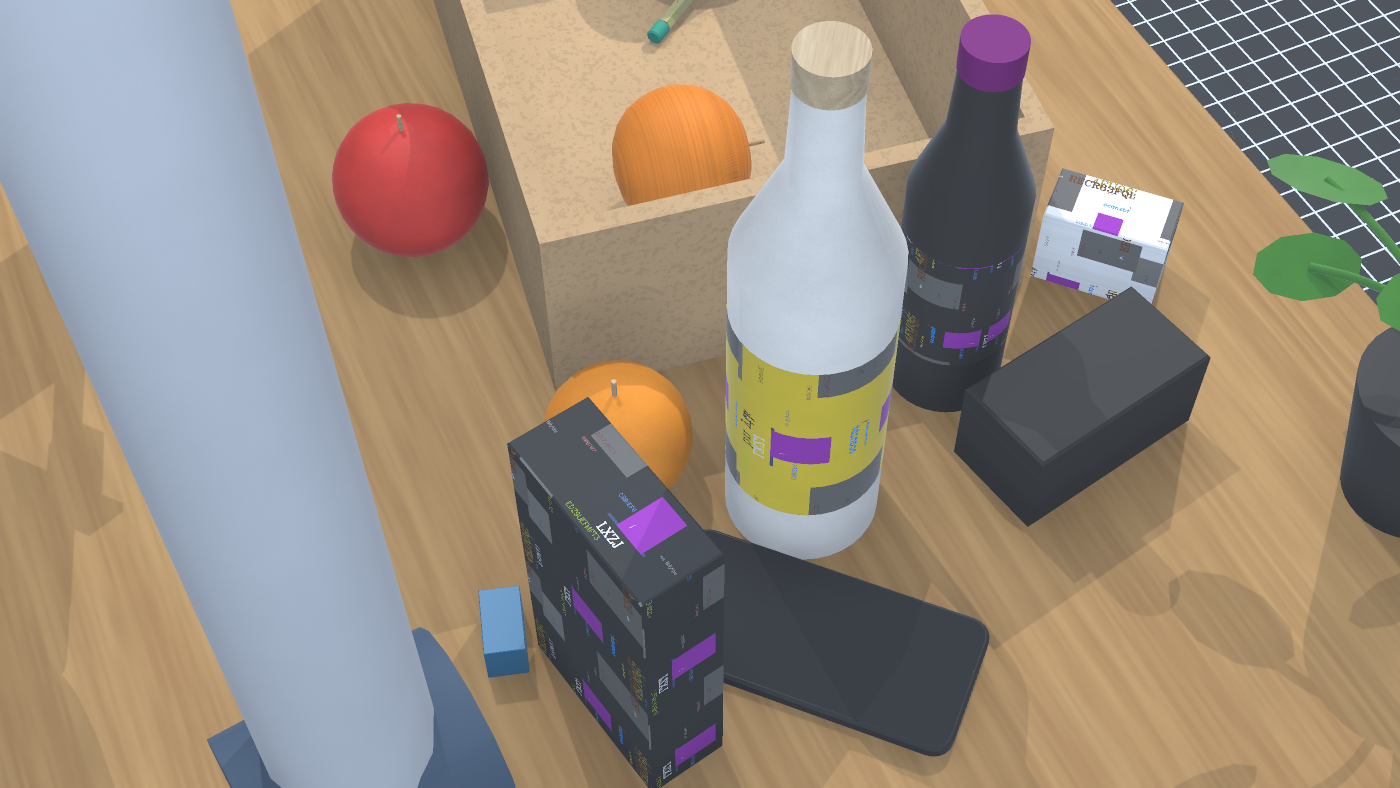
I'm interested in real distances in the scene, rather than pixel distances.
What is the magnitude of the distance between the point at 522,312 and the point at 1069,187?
29.8cm

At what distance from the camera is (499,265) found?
3.369ft

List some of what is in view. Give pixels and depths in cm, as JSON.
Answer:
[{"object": "box", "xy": [1105, 237], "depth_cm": 97.4}, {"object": "phone", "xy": [847, 648], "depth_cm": 87.7}]

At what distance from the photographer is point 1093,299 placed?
39.78 inches

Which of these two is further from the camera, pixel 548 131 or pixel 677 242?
pixel 548 131

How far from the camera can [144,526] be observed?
3.045 feet

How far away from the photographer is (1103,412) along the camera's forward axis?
0.897m

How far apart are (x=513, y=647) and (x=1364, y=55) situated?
1.476m

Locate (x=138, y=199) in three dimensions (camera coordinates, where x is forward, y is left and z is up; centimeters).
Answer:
(44.7, 13.4, 4.6)

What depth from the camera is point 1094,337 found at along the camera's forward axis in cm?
92.4

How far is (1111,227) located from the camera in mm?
973

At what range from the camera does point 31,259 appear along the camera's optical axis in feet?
3.384

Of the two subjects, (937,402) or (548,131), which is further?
(548,131)

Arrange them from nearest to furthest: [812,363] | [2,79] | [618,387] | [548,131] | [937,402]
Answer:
1. [2,79]
2. [812,363]
3. [618,387]
4. [937,402]
5. [548,131]

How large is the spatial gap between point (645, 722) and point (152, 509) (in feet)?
0.939

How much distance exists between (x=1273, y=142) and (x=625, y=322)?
1.193m

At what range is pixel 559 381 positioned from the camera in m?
0.966

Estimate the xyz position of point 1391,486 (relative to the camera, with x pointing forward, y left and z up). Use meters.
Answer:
(0.885, -0.327, -0.044)
